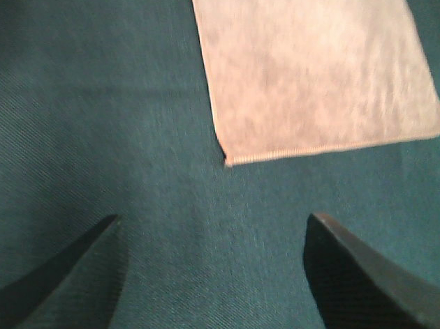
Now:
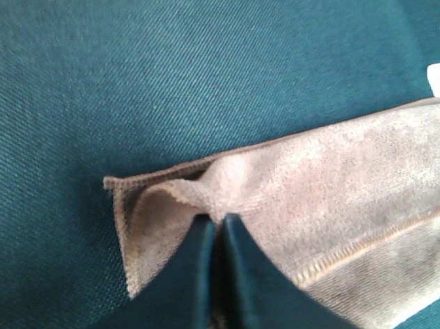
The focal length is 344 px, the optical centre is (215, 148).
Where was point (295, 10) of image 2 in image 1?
out of view
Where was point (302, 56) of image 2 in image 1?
out of view
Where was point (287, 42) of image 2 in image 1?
out of view
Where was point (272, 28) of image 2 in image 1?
out of view
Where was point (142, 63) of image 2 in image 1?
out of view
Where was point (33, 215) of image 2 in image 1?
out of view
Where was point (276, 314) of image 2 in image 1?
on the gripper
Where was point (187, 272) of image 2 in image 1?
on the gripper
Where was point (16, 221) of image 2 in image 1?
out of view
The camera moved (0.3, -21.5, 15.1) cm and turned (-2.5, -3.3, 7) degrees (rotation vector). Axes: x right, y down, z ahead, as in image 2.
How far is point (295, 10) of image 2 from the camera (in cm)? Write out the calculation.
Same point in image 1: out of view, so can't triangulate
Depth by eye: about 24.3 cm
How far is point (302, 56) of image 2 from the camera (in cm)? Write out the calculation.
Same point in image 1: out of view, so can't triangulate
Depth by eye: about 23.5 cm
